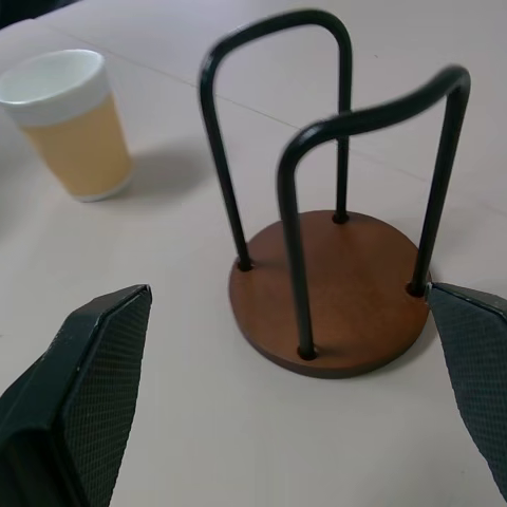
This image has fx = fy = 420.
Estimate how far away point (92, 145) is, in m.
0.28
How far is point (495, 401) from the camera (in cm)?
7.5
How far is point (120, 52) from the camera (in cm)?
50.5
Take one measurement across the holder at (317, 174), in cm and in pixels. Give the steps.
Real size ≈ 14.5 cm
Endpoints: (282, 365), (345, 29)
Size in pixels = √((345 − 282)² + (365 − 29)²) = 342 px
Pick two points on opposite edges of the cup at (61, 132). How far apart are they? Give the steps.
Real size ≈ 10.4 cm
Endpoints: (41, 55), (79, 200)
Size in pixels = √((79 − 41)² + (200 − 55)²) = 150 px
